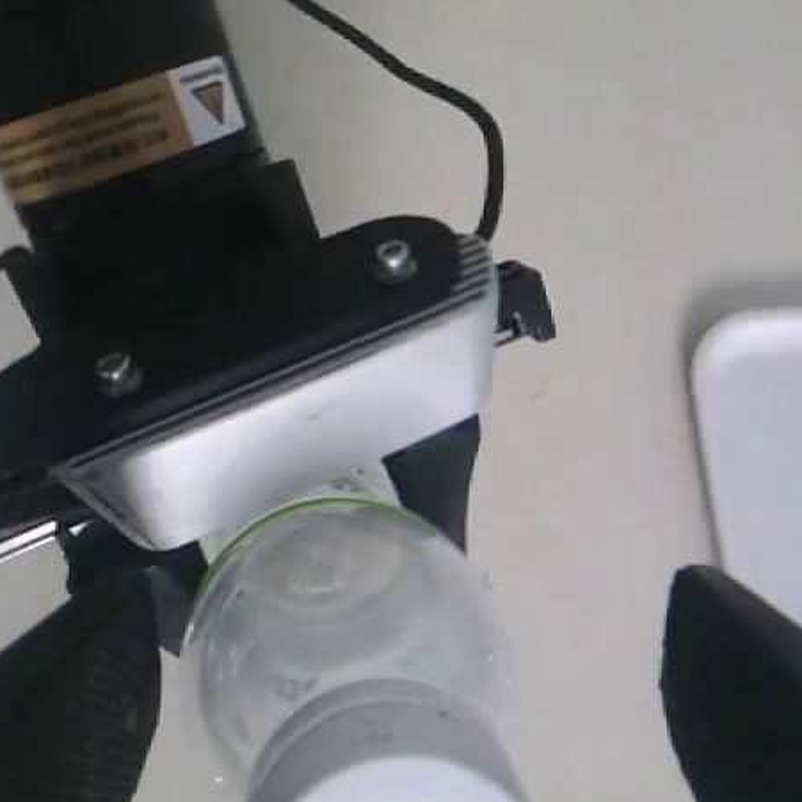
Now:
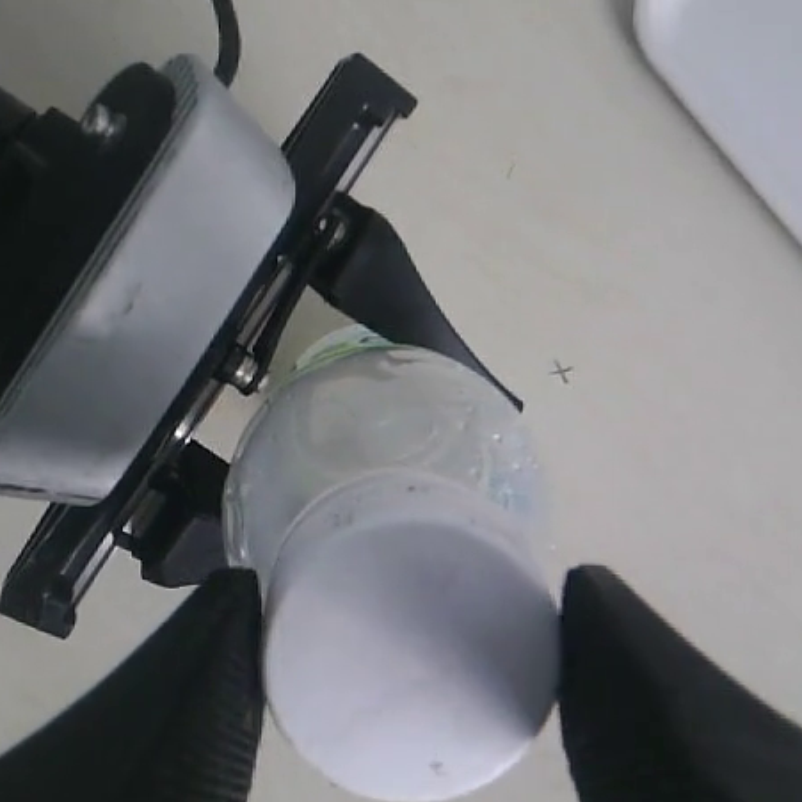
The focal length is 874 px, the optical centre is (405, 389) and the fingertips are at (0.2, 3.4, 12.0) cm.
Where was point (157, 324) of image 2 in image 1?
[324, 442]
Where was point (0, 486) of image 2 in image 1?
[97, 496]
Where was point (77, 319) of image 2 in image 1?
[274, 401]
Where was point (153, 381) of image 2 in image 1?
[282, 483]
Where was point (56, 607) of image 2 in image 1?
out of view
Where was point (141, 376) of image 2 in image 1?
[278, 473]
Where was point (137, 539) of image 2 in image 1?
[76, 545]
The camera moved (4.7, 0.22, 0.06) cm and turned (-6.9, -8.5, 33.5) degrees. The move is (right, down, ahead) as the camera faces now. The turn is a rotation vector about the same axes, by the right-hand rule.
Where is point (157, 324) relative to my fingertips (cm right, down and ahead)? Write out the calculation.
Match in image 1: (324, 442)
Lens distortion: small
With the camera's turn undone = (324, 442) rotated by (6.9, 8.5, -33.5) degrees = (459, 341)
Disparity in x = 459 - 157 = 302 px
Pixels from centre = 459 - 405 = 54 px
Depth = (focal length · move right - pixels from centre · move ahead) / disparity = (874 · 4.7 - 54 · 0.06) / 302 = (4107.8 - 3.24) / 302 = 4104.56 / 302 = 13.6 cm
Right of the camera = (x - centre x) · depth / focal length = (157 - 405) · 13.6 / 874 = -3.9 cm
Down from the camera = (y - centre y) · depth / focal length = (324 - 389) · 13.6 / 874 = -1.0 cm
Offset = (right, down, depth) - fingertips = (-3.9, -1.0, 13.6) - (0.2, 3.4, 12.0) = (-4.1, -4.4, 1.6) cm
Would closing now pinch that exact spot? no
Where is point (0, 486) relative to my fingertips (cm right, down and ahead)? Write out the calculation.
Match in image 1: (97, 496)
Lens distortion: small
With the camera's turn undone = (97, 496) rotated by (6.9, 8.5, -33.5) degrees = (308, 502)
Disparity in x = 308 - 0 = 308 px
Pixels from centre = 308 - 405 = -97 px
Depth = (focal length · move right - pixels from centre · move ahead) / disparity = (874 · 4.7 - (-97) · 0.06) / 308 = (4107.8 - (-5.82)) / 308 = 4113.62 / 308 = 13.4 cm
Right of the camera = (x - centre x) · depth / focal length = (0 - 405) · 13.4 / 874 = -6.2 cm
Down from the camera = (y - centre y) · depth / focal length = (486 - 389) · 13.4 / 874 = 1.5 cm
Offset = (right, down, depth) - fingertips = (-6.2, 1.5, 13.4) - (0.2, 3.4, 12.0) = (-6.4, -1.9, 1.4) cm
Would closing now pinch that exact spot? no
